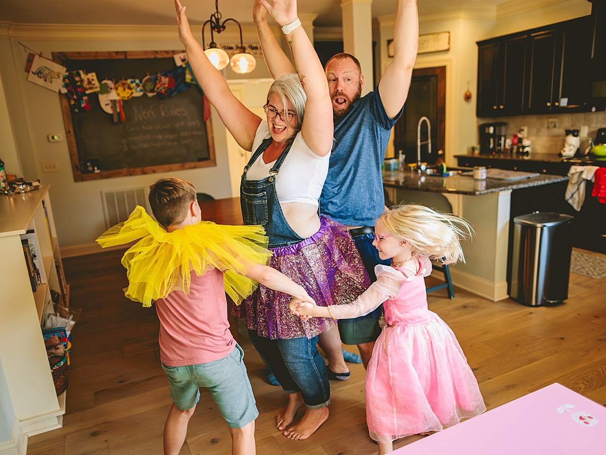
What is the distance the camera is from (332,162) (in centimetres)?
170

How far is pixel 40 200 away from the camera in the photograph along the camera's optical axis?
2.75 metres

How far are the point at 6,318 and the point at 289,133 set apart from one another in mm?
1491

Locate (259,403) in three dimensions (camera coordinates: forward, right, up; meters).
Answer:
(2.18, -0.22, -0.88)

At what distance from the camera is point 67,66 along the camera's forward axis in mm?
5025

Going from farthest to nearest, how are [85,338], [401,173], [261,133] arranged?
[401,173]
[85,338]
[261,133]

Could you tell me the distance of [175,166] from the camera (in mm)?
5683

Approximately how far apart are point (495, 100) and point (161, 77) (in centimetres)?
426

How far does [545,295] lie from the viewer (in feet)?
9.85

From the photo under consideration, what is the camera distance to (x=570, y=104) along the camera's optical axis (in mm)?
4689

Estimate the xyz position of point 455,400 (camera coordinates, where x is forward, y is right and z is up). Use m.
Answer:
(1.62, 0.57, -0.65)

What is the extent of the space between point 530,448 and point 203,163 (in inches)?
211

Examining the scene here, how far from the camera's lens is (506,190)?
2.95m

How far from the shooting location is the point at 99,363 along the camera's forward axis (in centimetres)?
264

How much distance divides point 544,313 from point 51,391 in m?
2.96

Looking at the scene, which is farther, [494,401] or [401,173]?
[401,173]

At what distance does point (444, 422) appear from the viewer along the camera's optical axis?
1602mm

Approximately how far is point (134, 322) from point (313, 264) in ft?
7.01

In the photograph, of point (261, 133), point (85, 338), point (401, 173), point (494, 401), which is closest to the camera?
point (261, 133)

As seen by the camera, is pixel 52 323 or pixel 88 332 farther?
pixel 88 332

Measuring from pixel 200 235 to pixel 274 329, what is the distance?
1.78 ft

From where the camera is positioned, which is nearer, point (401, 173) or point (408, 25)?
point (408, 25)

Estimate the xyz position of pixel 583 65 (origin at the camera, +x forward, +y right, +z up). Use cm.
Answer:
(447, 292, 169)
